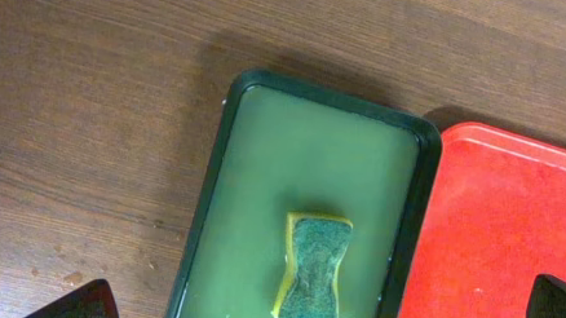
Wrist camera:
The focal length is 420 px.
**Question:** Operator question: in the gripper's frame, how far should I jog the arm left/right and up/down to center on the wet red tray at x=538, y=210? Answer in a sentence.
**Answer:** It's 21.5 cm right and 16.7 cm down in the gripper's frame.

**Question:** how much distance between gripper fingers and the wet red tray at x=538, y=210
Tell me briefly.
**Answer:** About 39.3 cm from the wet red tray at x=538, y=210.

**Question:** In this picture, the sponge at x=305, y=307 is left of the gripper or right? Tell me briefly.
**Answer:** From what I can see, left.

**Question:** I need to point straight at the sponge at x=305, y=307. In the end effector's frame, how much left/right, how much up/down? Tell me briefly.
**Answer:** Go 1.6 cm left and 20.0 cm down.

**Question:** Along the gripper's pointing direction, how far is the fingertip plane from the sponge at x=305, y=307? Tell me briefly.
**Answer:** 18.8 cm or so.

